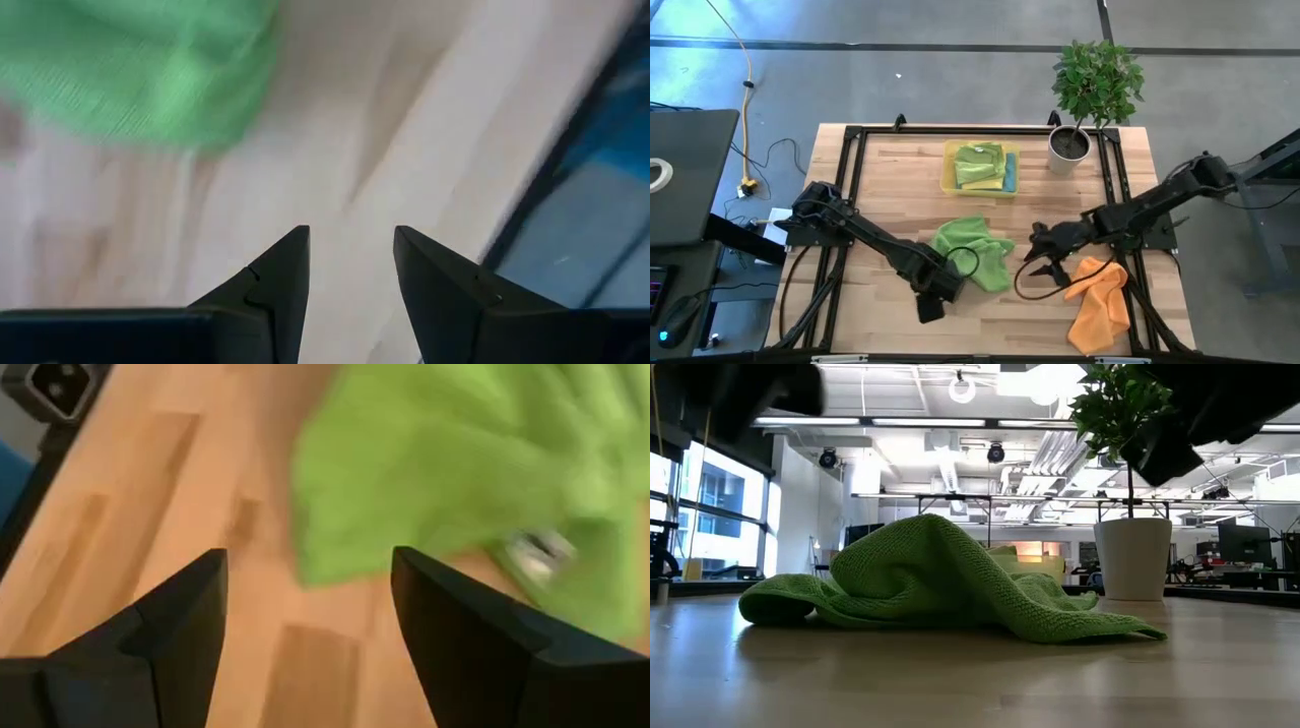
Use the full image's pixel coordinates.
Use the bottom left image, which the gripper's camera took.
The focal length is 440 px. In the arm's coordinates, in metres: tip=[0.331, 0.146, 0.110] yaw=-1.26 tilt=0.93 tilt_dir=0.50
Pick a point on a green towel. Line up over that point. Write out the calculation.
Green towel: pixel (511, 394)
Spot straight below the gripper: (355, 654)
Error right in the picture: about 0.085 m
Error up in the picture: about 0.104 m
Picture right, in the arm's axes = (cos(yaw), sin(yaw)) = (cos(-1.26), sin(-1.26)) = (0.306, -0.952)
Picture up, in the arm's axes = (-sin(yaw), cos(yaw)) = (0.952, 0.306)
Move = error right * picture right + error up * picture up = 0.085 * (0.306, -0.952) + 0.104 * (0.952, 0.306) = (0.125, -0.049) m
New position = tip + move = (0.331, 0.146) + (0.125, -0.049) = (0.456, 0.097) m
Length of the move = sqrt(0.125^2 + (-0.049)^2) = 0.134 m
Lined up already (within 0.02 m)? 0.134 >= 0.02, so no
